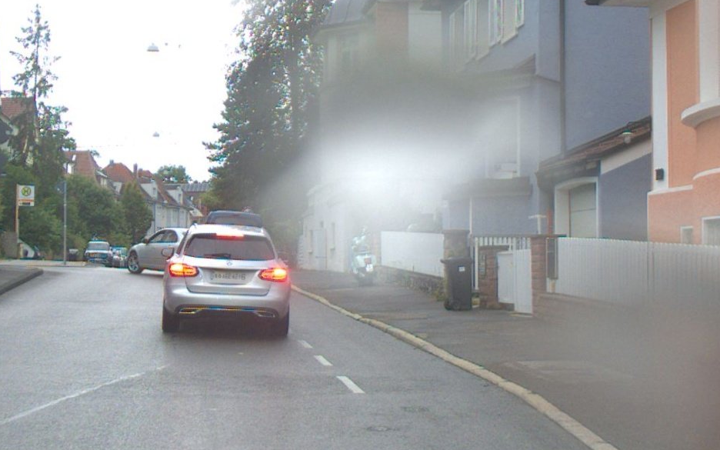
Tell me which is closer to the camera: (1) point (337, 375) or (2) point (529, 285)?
(1) point (337, 375)

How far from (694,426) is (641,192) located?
47.4ft

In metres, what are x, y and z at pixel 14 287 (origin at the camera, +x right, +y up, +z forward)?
(-7.36, -1.27, 26.08)

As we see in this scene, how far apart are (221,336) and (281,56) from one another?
36.2 meters

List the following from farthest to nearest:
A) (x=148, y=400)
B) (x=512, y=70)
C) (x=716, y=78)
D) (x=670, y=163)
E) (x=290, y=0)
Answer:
1. (x=290, y=0)
2. (x=512, y=70)
3. (x=670, y=163)
4. (x=716, y=78)
5. (x=148, y=400)

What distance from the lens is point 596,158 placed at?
2348cm

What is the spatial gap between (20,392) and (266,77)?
4174cm

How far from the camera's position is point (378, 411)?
10.3 metres

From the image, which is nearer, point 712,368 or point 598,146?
point 712,368

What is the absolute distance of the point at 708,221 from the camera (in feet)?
52.8

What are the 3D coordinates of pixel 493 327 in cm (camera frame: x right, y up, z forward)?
(190, -139, 1792)

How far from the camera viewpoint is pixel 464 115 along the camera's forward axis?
29.4 m

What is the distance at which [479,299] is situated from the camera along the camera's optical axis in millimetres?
23841

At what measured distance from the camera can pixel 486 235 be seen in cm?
2592

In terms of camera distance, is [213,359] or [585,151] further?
[585,151]

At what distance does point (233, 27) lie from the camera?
52.7m

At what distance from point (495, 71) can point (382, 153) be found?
53.7ft

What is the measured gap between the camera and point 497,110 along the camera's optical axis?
90.5 feet

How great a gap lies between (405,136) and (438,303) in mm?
17719

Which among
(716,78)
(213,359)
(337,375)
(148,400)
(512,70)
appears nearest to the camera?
(148,400)

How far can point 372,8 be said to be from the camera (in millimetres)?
42751

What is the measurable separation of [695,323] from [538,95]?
12.9m

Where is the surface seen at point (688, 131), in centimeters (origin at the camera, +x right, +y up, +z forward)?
(494, 135, 1907)
